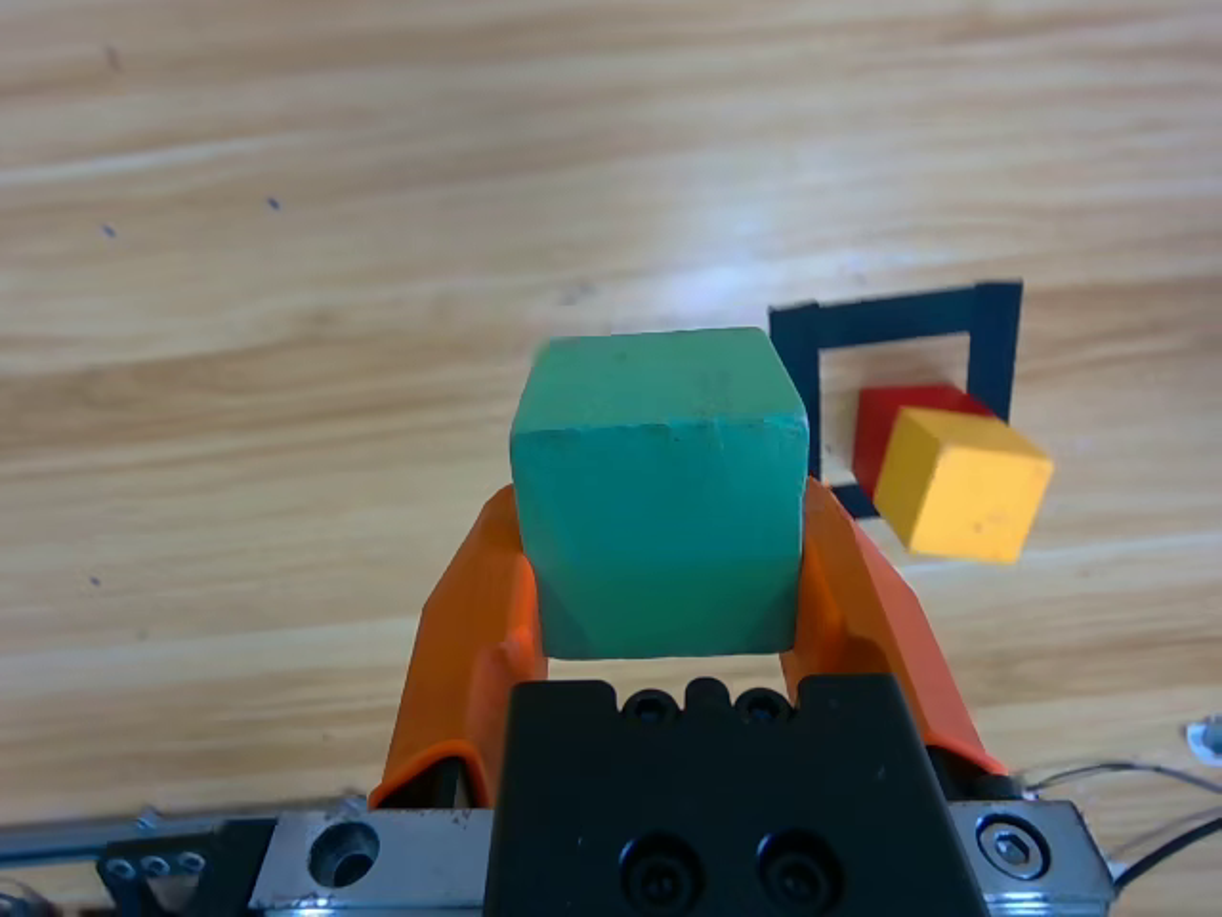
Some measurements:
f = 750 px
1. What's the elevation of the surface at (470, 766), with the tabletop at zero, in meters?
It's 0.241 meters up.
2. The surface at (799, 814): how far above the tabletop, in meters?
It's 0.259 meters up.
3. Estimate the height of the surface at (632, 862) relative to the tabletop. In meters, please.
Its height is 0.261 meters.
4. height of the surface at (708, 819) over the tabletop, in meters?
It's 0.258 meters up.
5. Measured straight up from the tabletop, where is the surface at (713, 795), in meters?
Its height is 0.256 meters.
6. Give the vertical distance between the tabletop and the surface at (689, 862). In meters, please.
It's 0.261 meters up.
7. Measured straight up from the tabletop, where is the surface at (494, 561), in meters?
Its height is 0.209 meters.
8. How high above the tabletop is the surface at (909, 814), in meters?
Its height is 0.259 meters.
